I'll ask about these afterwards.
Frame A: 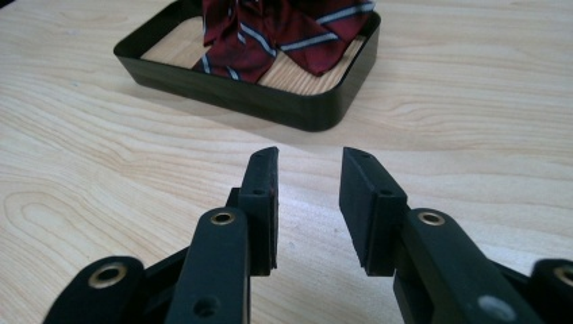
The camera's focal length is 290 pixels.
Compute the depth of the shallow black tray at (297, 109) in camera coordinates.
Maybe 17.2 centimetres.
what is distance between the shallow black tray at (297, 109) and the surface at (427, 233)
12.0 centimetres or so.
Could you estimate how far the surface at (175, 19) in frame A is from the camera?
The camera is 28.2 centimetres from the surface at (175, 19) in frame A.
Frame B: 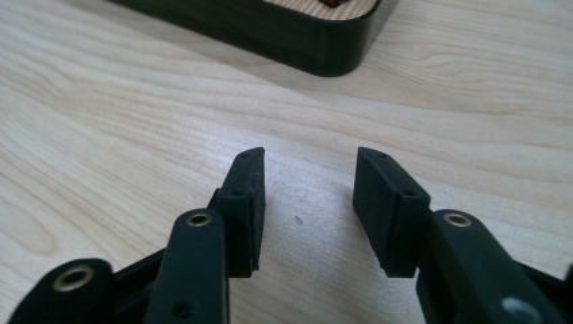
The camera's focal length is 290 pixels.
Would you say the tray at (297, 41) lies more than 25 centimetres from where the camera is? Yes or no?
no
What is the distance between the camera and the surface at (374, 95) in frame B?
It's about 13.7 centimetres away.
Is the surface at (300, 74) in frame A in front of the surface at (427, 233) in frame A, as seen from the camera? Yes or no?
no
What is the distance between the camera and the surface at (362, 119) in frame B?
13.1 centimetres or so.
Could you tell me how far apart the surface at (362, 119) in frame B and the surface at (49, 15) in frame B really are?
Just about 19.5 centimetres.
